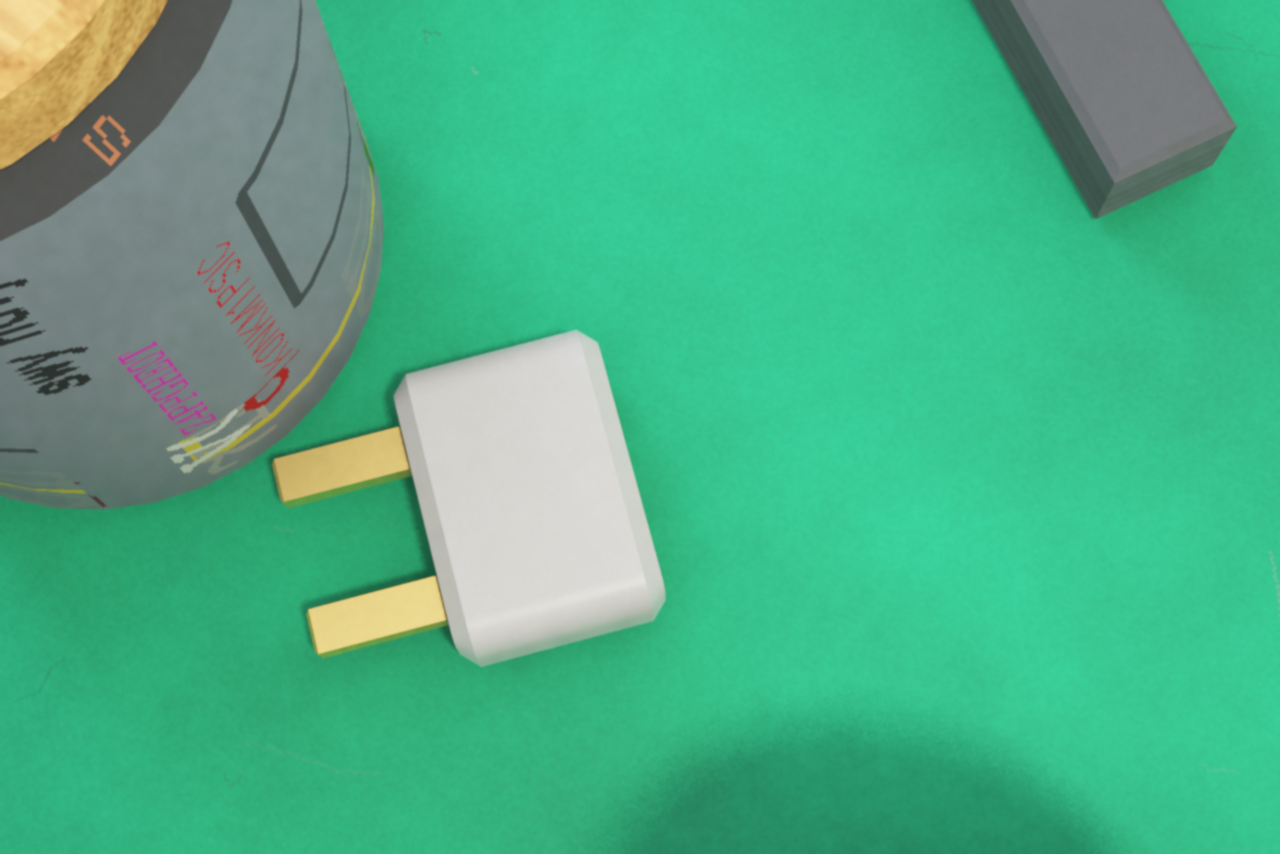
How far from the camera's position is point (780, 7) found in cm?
32.6

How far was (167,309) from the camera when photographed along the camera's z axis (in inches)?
9.57

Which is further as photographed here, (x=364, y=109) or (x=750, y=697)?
(x=364, y=109)

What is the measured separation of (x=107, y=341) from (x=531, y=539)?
7.0 centimetres

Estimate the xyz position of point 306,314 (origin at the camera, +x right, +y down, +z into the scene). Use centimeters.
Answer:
(-4.4, -1.5, 27.9)

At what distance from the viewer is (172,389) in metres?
0.264

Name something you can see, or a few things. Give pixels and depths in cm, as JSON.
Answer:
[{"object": "plug", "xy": [499, 506], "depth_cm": 29.0}]

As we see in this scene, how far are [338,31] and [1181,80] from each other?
125 mm

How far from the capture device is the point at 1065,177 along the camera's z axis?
1.044ft

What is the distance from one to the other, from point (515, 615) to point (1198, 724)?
0.096m

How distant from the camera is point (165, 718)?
0.983 feet

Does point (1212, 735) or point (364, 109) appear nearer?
point (1212, 735)

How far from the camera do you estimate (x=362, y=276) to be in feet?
0.979

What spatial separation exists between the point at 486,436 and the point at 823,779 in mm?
66

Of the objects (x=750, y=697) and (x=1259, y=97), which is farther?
(x=1259, y=97)

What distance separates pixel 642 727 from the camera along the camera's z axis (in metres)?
0.298

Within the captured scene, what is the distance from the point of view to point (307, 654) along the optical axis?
11.88 inches

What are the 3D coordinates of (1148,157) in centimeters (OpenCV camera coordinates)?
(7.1, -3.8, 30.1)
